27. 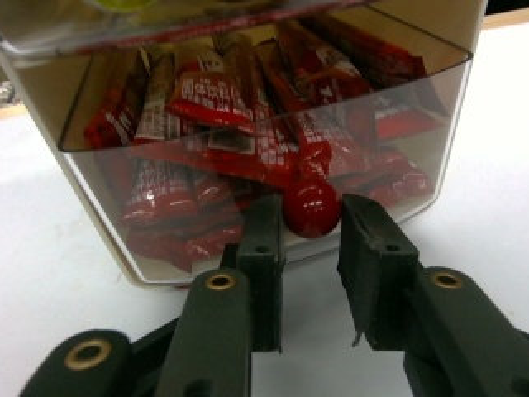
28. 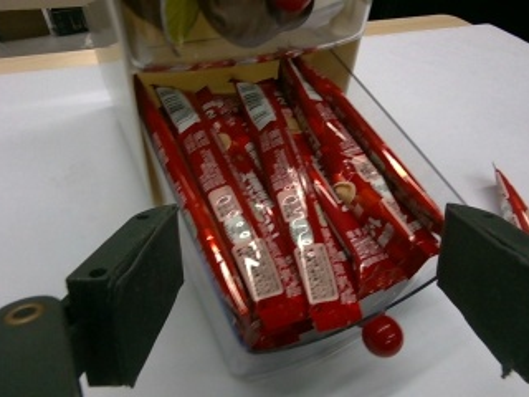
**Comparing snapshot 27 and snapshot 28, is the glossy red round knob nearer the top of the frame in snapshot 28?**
no

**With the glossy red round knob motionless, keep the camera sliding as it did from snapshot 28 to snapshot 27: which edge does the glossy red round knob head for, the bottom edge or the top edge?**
the top edge

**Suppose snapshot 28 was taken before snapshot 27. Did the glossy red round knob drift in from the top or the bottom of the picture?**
the bottom

